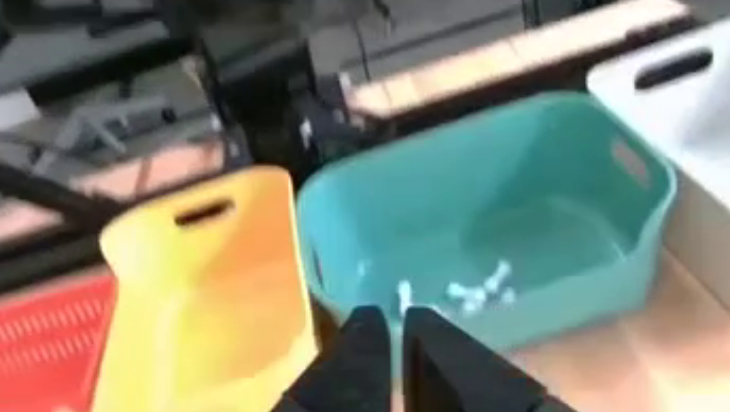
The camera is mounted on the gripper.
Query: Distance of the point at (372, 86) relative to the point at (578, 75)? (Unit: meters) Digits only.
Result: 0.214
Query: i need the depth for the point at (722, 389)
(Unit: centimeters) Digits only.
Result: 34.7
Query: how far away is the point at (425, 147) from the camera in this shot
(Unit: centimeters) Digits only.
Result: 46.5
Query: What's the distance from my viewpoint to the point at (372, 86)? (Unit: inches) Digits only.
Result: 28.9
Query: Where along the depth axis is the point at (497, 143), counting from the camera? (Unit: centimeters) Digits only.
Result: 47.1
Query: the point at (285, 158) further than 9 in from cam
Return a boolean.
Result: true
